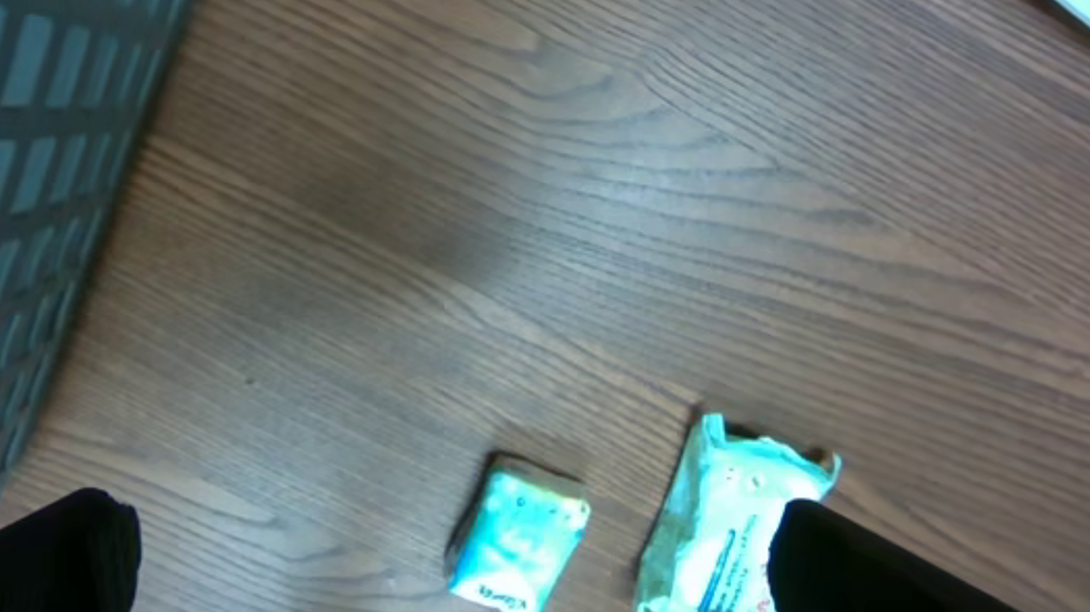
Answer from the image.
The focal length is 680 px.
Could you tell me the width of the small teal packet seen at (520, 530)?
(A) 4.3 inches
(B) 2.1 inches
B
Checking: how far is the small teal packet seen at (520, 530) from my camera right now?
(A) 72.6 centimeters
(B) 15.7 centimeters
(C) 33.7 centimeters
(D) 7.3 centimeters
C
